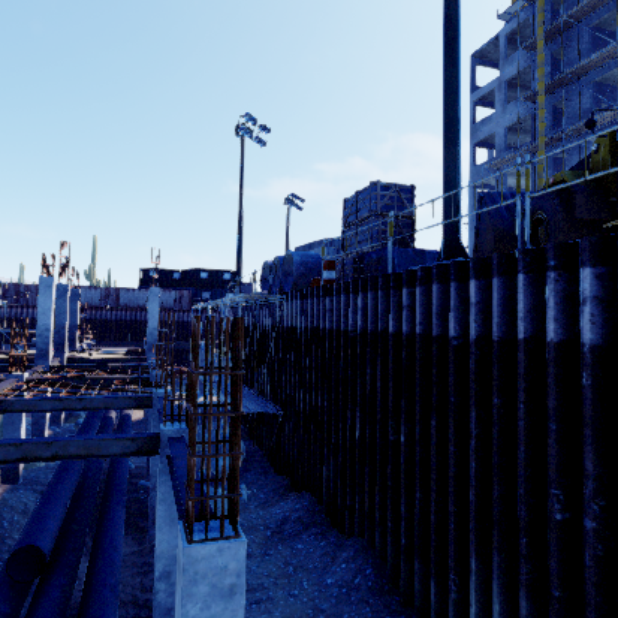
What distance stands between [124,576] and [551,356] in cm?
1139

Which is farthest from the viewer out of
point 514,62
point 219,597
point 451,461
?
point 514,62

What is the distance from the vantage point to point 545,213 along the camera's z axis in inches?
409

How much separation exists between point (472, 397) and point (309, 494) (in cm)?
814

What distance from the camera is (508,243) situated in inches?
506

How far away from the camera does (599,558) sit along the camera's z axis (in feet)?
18.1

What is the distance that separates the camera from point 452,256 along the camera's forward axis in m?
9.32

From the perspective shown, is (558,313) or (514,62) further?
(514,62)

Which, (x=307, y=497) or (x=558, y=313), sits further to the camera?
(x=307, y=497)

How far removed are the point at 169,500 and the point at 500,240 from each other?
1018 cm

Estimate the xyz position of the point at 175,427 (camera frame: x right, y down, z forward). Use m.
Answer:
(-2.65, 2.33, 9.47)

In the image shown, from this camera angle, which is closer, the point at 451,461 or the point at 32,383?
the point at 451,461

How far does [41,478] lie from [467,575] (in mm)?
16438

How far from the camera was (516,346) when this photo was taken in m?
6.85

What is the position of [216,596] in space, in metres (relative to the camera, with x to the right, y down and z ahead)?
(-0.89, 2.74, 4.63)

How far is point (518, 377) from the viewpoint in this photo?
6.63 meters

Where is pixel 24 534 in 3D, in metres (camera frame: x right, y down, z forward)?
(-5.65, 4.47, 9.43)

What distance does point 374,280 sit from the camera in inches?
424

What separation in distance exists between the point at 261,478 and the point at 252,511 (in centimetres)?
300

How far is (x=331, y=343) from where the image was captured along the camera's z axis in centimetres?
1307

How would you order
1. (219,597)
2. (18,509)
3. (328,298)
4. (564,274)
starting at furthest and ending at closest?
(18,509) > (328,298) > (564,274) > (219,597)

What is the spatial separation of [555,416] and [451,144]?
5650 mm

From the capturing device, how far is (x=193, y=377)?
15.8ft
